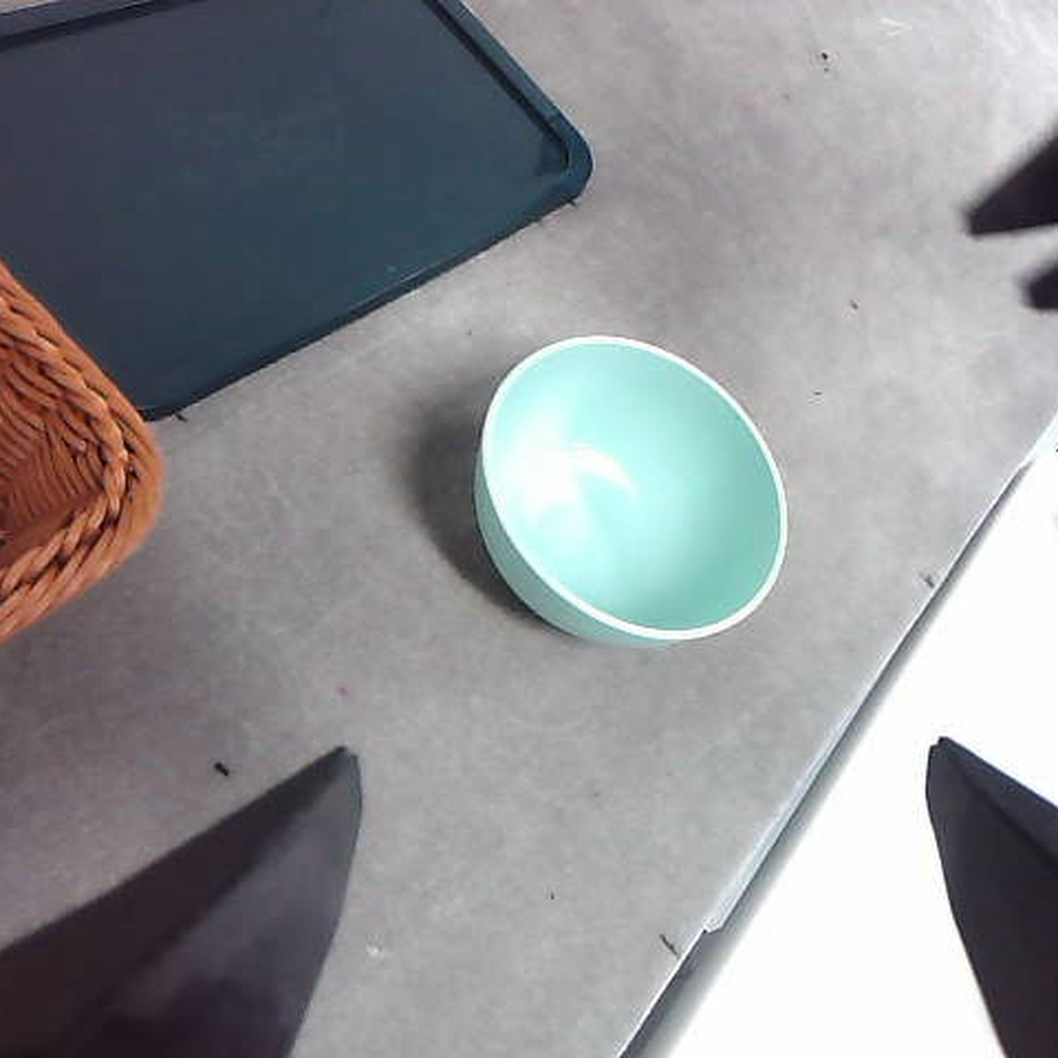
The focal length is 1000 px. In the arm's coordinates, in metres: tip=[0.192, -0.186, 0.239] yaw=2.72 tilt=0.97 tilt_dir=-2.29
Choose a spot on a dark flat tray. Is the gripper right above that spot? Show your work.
Dark flat tray: pixel (258, 155)
Going straight down, the gripper lands at: (357, 993)
Error right in the picture ≈ -0.087 m
Error up in the picture ≈ 0.299 m
Picture right, in the arm's axes = (cos(yaw), sin(yaw)) = (cos(2.72), sin(2.72)) = (-0.912, 0.409)
Picture up, in the arm's axes = (-sin(yaw), cos(yaw)) = (-0.409, -0.912)
Move = error right × picture right + error up × picture up = -0.087 × (-0.912, 0.409) + 0.299 × (-0.409, -0.912) = (-0.043, -0.308) m
Goal = tip + move = (0.192, -0.186) + (-0.043, -0.308) = (0.149, -0.494) m
Distance to move = √((-0.043)² + (-0.308)²) = 0.311 m
Lined up (within 0.02 m)? 0.311 ≥ 0.02, so no
